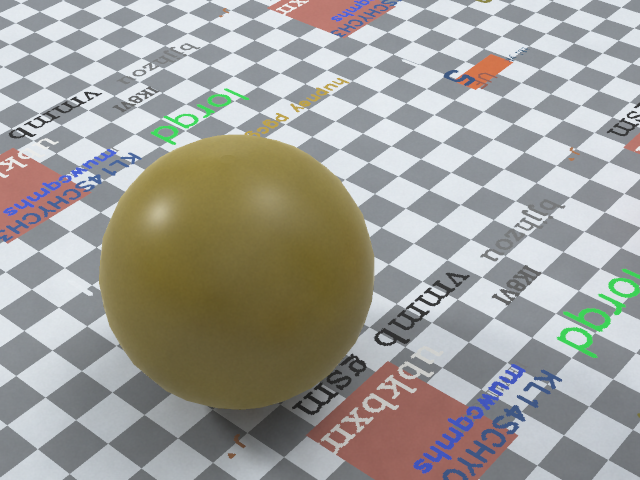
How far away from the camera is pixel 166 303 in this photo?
0.264 m

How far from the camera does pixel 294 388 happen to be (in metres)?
0.281

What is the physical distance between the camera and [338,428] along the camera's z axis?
0.301 m

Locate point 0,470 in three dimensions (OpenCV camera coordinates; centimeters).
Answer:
(-8.4, 6.0, 29.3)

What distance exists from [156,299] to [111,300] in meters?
0.018

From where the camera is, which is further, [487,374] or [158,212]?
[487,374]

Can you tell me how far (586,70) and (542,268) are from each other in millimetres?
125

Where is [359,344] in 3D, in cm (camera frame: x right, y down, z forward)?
(1.2, 3.0, 32.6)

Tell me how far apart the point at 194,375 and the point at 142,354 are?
0.015 m

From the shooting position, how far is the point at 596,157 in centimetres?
39.6

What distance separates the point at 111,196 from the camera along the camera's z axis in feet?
1.263

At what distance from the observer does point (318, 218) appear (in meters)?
0.271

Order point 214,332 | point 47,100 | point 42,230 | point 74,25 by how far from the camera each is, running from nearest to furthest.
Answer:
point 214,332
point 42,230
point 47,100
point 74,25

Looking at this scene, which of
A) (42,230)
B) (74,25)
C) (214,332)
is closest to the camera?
(214,332)

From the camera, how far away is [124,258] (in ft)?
0.891

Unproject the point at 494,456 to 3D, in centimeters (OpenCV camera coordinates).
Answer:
(4.6, 5.7, 29.3)

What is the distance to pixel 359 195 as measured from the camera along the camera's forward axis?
0.382m

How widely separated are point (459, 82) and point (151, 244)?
8.09 inches

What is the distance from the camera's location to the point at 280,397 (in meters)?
0.284

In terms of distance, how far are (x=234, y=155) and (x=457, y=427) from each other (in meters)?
0.095

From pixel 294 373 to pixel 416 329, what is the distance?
0.216 ft

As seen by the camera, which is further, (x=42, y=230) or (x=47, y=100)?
(x=47, y=100)
